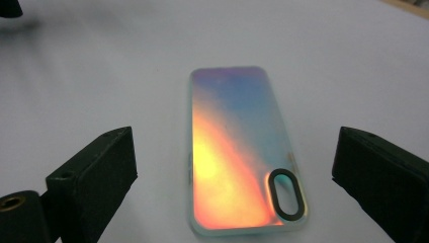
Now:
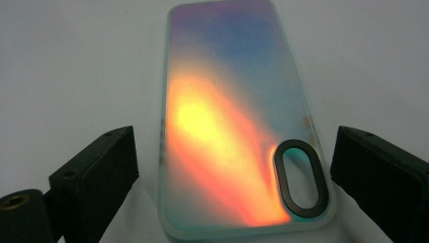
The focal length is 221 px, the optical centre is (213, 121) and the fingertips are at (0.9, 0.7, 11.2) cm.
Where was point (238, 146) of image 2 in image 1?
[244, 172]
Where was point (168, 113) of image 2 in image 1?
[194, 148]
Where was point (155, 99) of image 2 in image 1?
[182, 138]
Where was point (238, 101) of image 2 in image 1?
[242, 141]
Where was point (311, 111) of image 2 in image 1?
[292, 150]
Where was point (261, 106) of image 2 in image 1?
[258, 145]
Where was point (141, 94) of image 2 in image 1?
[171, 134]
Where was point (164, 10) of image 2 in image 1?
[187, 71]
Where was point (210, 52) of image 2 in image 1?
[221, 104]
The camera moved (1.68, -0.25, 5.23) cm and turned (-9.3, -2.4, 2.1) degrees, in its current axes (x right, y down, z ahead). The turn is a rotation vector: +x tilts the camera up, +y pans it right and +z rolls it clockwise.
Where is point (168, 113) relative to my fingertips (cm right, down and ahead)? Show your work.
In image 1: (194, 148)
Lens distortion: small
Corrected for the turn = (194, 148) rotated by (9.3, 2.4, -2.1) degrees = (204, 112)
Shift in x = 204 − 168 = 36 px
Pixels from centre = 204 − 213 = -9 px
Depth = (focal length × move right − pixels from centre × move ahead) ÷ shift = (221 × 1.68 − (-9) × 5.23) ÷ 36 = (371.28 − (-47.07)) ÷ 36 = 418.35 ÷ 36 = 11.6 cm
Right of the camera = (x − centre x) × depth ÷ focal length = (168 − 213) × 11.6 ÷ 221 = -2.4 cm
Down from the camera = (y − centre y) × depth ÷ focal length = (113 − 121) × 11.6 ÷ 221 = -0.4 cm
Offset = (right, down, depth) − fingertips = (-2.4, -0.4, 11.6) − (0.9, 0.7, 11.2) = (-3.3, -1.1, 0.4) cm
Between the fingers? maybe
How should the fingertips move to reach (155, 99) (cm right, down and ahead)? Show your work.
In image 1: (182, 138)
Lens distortion: small
Corrected for the turn = (182, 138) rotated by (9.3, 2.4, -2.1) degrees = (191, 103)
Shift in x = 191 − 155 = 36 px
Pixels from centre = 191 − 213 = -22 px
Depth = (focal length × move right − pixels from centre × move ahead) ÷ shift = (221 × 1.68 − (-22) × 5.23) ÷ 36 = (371.28 − (-115.06)) ÷ 36 = 486.34 ÷ 36 = 13.5 cm
Right of the camera = (x − centre x) × depth ÷ focal length = (155 − 213) × 13.5 ÷ 221 = -3.5 cm
Down from the camera = (y − centre y) × depth ÷ focal length = (99 − 121) × 13.5 ÷ 221 = -1.3 cm
Offset = (right, down, depth) − fingertips = (-3.5, -1.3, 13.5) − (0.9, 0.7, 11.2) = (-4.4, -2.0, 2.3) cm
Between the fingers? no
